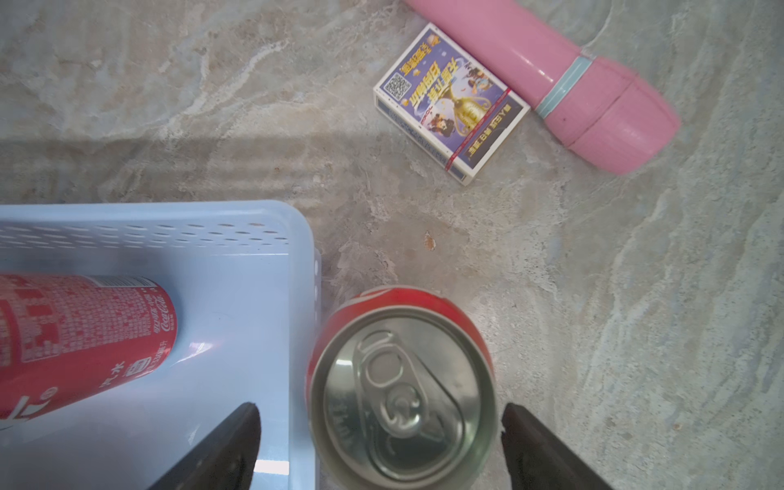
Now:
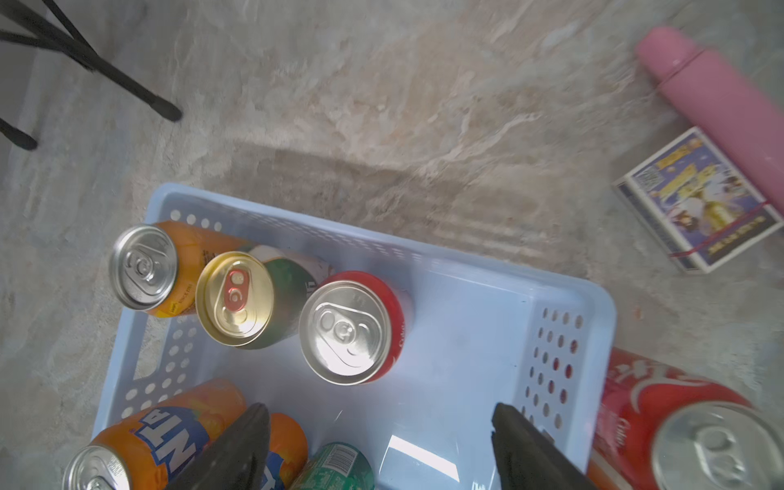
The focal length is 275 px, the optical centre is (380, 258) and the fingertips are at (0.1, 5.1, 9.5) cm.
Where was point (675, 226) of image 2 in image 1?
[432, 133]
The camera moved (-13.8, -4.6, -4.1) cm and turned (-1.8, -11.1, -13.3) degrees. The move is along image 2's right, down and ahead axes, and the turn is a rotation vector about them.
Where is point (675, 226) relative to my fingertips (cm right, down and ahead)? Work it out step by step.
Match in image 1: (432, 133)
Lens distortion: small
With the camera's turn undone = (432, 133) rotated by (1.8, 11.1, 13.3) degrees = (523, 137)
Parallax in x = 523 - 675 = -152 px
Pixels from centre = 523 - 380 = 143 px
Depth = (focal length * move right - pixels from centre * move ahead) / parallax = (275 * (-13.8) - 143 * (-4.1)) / (-152) = (-3795 - (-586.3)) / (-152) = -3208.7 / (-152) = 21.1 cm
Right of the camera = (x - centre x) * depth / focal length = (675 - 380) * 21.1 / 275 = 22.6 cm
Down from the camera = (y - centre y) * depth / focal length = (226 - 258) * 21.1 / 275 = -2.5 cm
From the fingertips = (right, down, depth) - fingertips = (22.6, -2.5, 21.1) - (0.1, 5.1, 9.5) = (22.5, -7.6, 11.6) cm
Is that point where the fingertips would close? no
